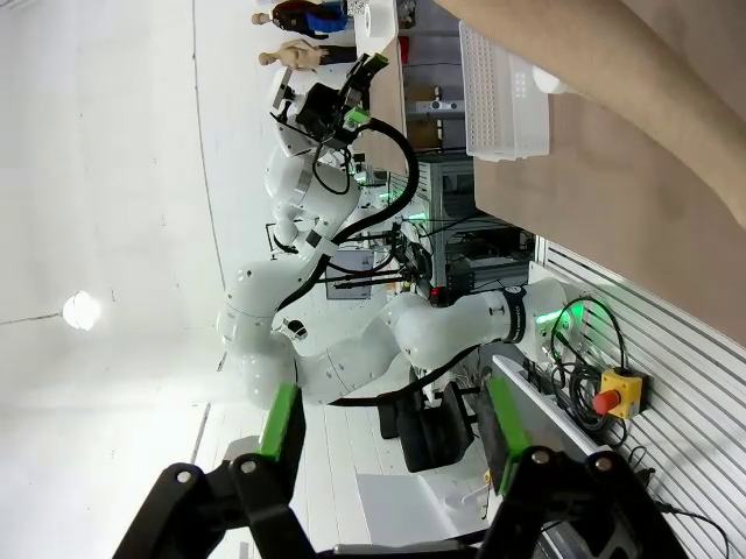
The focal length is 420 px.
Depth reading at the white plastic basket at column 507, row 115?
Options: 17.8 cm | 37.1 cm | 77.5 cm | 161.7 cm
77.5 cm
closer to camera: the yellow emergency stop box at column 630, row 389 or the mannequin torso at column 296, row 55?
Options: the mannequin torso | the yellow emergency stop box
the yellow emergency stop box
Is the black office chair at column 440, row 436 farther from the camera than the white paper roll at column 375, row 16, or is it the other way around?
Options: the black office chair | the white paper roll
the black office chair
